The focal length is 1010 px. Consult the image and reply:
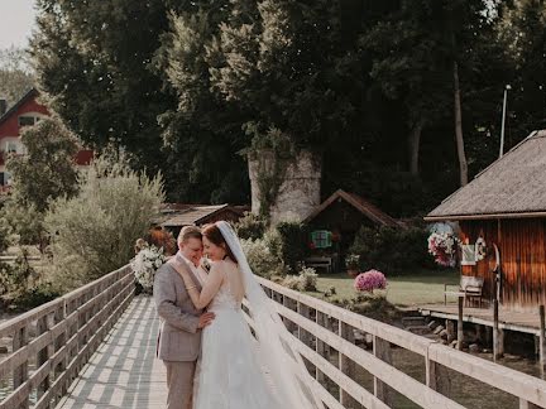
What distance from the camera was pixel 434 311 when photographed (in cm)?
2961

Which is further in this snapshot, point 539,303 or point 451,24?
point 451,24

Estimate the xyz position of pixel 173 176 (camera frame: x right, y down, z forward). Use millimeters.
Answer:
(-5278, -1510, 53311)

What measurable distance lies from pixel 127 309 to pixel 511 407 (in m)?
10.4

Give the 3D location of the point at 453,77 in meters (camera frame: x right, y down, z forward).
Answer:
(8.45, -5.97, 48.45)

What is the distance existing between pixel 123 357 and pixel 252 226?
31417 millimetres

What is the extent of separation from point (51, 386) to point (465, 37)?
133 feet

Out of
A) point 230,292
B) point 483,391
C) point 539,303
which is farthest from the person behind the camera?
point 539,303

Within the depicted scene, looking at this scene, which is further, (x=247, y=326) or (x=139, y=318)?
(x=139, y=318)

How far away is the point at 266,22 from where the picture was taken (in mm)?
45448

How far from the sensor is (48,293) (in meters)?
36.5

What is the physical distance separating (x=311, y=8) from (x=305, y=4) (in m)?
0.41

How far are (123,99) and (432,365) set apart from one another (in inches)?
1906

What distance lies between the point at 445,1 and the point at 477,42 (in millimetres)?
4320

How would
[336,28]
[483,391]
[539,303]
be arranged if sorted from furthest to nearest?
1. [336,28]
2. [539,303]
3. [483,391]

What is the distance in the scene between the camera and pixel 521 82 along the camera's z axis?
5322 cm

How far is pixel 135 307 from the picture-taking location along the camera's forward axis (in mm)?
26637

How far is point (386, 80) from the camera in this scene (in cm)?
4470

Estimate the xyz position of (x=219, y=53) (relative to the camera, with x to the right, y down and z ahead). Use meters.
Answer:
(-2.51, -6.98, 46.84)

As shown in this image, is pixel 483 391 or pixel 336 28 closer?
pixel 483 391

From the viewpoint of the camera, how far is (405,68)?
44.1 m

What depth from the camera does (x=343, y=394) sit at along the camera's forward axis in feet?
29.9

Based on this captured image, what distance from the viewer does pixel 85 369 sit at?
46.6 ft
